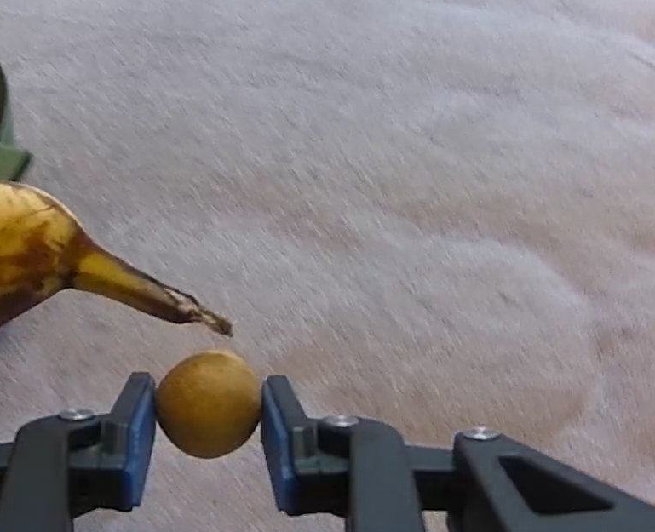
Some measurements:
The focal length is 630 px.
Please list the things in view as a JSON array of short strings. ["gripper jaws", "round yellowish-brown object", "banana", "green object", "soft pale fabric"]
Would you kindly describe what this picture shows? A dark gripper with blue pads has its jaws on either side of a round yellowish-brown object, with part of a browning banana nearby on a soft, pale, plush fabric.
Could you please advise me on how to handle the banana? Hold it gently, as its skin is browning and the fruit may be soft and bruise easily.
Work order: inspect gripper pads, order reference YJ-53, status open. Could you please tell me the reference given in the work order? The work order reference is YJ-53.
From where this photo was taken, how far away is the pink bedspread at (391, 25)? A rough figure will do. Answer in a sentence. The pink bedspread at (391, 25) lies at roughly 17 inches from the camera.
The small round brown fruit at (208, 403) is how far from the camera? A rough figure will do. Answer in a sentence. From where the picture was taken, the small round brown fruit at (208, 403) is about 5 inches away.
